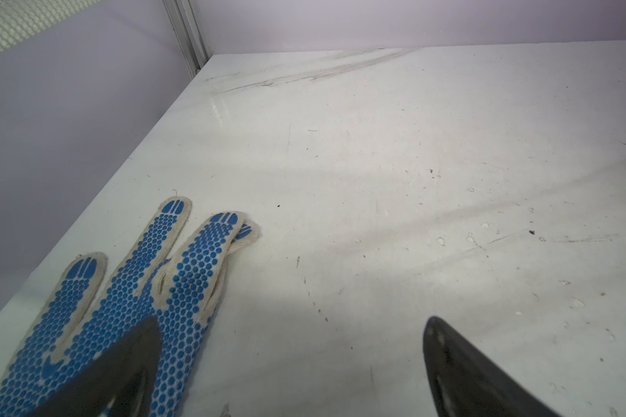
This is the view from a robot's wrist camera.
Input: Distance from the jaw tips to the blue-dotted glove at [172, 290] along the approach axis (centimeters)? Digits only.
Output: 5.2
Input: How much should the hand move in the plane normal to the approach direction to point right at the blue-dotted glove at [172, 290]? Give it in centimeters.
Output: left: 7.2, then down: 3.5
